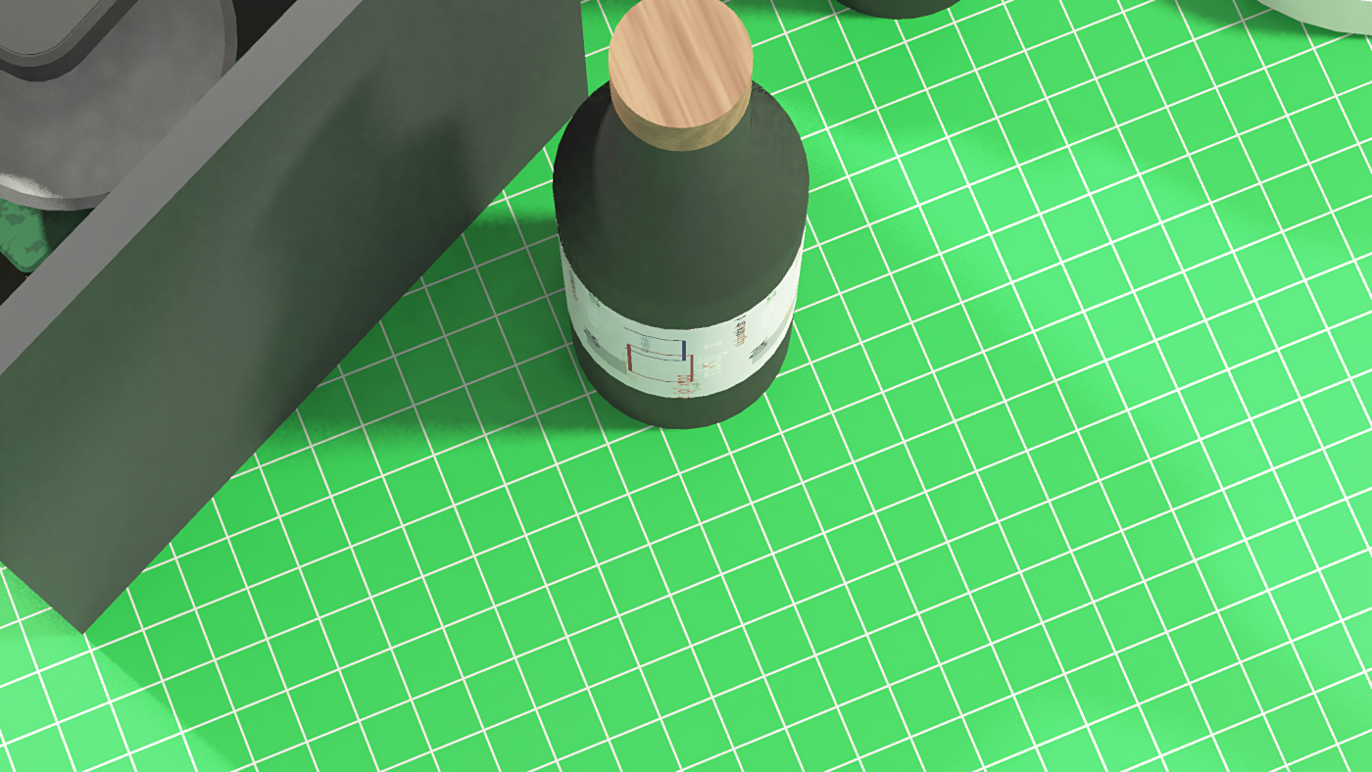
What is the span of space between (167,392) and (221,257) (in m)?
0.055

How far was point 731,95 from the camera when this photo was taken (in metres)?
0.728

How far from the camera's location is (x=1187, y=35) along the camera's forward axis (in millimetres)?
974

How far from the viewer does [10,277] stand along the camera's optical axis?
95.5 centimetres

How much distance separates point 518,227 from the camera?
3.154 feet

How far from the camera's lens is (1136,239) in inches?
37.83

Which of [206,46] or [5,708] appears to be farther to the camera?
[5,708]

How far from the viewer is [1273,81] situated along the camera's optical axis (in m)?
0.971

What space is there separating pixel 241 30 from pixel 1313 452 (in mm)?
314

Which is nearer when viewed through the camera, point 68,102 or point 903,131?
point 68,102

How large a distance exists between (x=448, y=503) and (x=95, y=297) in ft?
0.716

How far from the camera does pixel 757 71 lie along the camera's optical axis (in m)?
0.971

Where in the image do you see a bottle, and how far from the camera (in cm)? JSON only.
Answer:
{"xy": [681, 219], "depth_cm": 78.5}

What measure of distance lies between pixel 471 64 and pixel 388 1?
0.294ft

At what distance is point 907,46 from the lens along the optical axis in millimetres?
973

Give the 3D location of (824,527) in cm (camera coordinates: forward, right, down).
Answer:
(94.3, 3.7, 3.8)

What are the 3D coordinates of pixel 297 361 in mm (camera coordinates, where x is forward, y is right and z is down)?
(915, -101, -6)

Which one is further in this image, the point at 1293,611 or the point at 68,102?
the point at 1293,611
